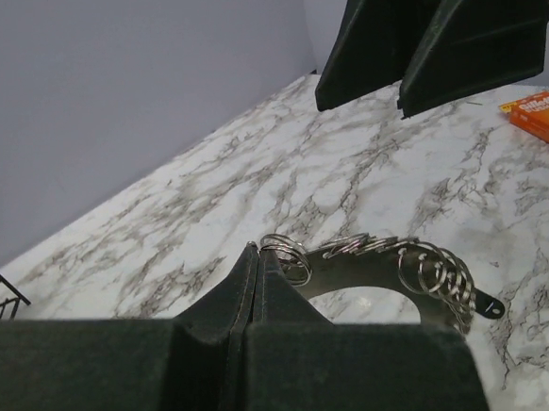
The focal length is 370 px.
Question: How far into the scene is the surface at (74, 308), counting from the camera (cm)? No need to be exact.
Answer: approximately 47 centimetres

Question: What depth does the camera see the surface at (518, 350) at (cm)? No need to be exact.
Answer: approximately 29 centimetres

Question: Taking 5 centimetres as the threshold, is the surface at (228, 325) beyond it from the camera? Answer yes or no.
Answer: yes

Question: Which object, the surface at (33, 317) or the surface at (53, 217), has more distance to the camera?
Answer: the surface at (53, 217)

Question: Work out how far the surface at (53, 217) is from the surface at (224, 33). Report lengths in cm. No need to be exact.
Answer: approximately 48 centimetres

